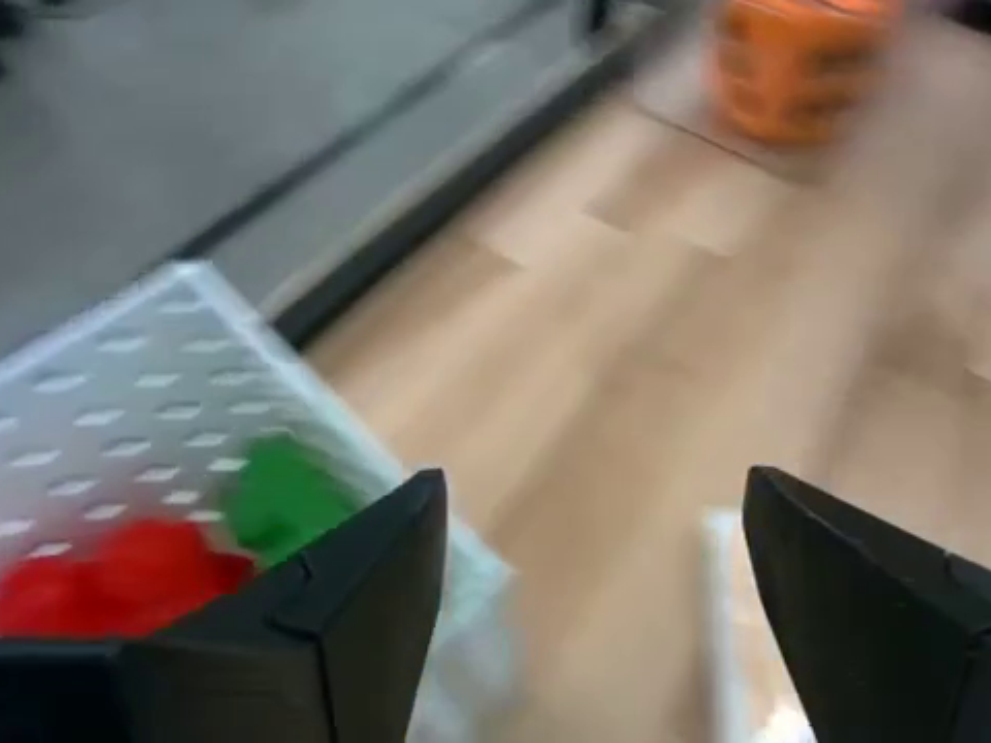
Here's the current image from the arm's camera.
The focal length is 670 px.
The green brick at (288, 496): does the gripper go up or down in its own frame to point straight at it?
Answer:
Move down.
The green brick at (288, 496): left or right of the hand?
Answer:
Should be left.
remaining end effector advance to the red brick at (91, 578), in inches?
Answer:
It's 3.2 in.
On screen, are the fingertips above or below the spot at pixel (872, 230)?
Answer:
In the picture, the fingertips are below the spot at pixel (872, 230).
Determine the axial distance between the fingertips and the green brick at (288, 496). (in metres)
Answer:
I'd say 0.125 m.
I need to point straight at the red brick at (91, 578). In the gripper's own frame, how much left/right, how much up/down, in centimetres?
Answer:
Move 15.4 cm left and 7.8 cm down.
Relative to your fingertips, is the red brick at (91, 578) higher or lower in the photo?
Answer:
In the photo, the red brick at (91, 578) appears lower than the fingertips.
